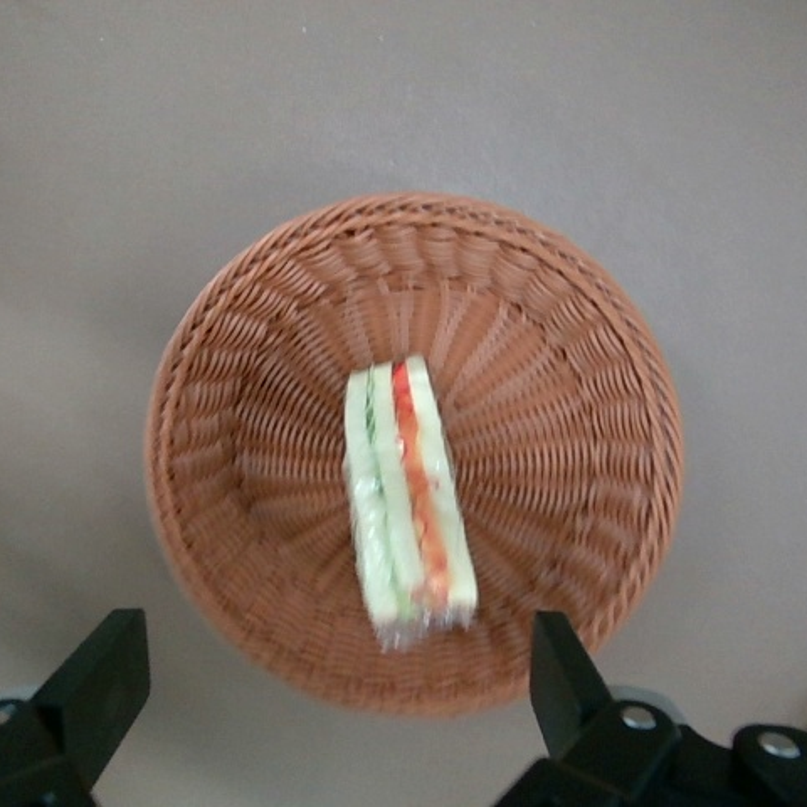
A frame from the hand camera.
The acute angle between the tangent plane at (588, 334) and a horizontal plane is 60 degrees.
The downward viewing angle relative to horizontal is 80 degrees.
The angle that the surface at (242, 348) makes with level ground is 61 degrees.
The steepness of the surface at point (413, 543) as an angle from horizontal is 48 degrees.
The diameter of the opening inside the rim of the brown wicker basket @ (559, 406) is 27.3 centimeters.
